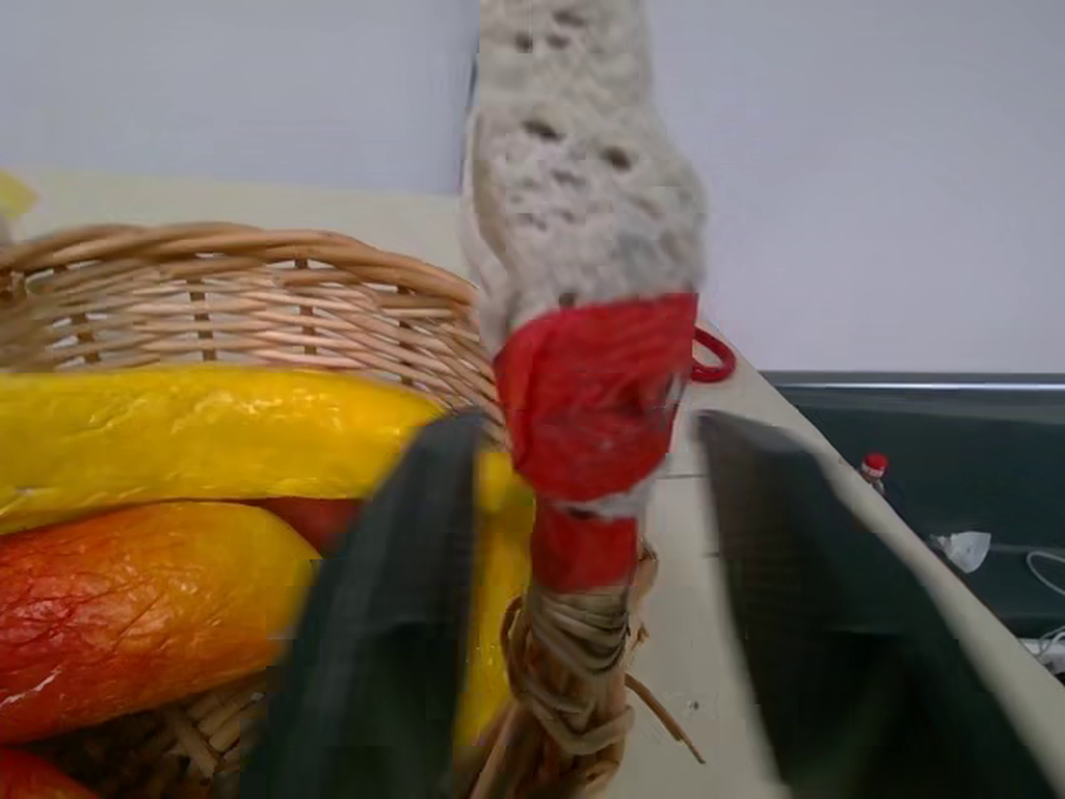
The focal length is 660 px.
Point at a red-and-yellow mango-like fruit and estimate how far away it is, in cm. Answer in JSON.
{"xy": [135, 608], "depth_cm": 13.7}
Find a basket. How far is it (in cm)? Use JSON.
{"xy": [105, 295], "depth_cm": 19.8}
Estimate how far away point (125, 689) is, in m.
0.135
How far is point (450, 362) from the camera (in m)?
0.213
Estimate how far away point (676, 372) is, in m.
0.073
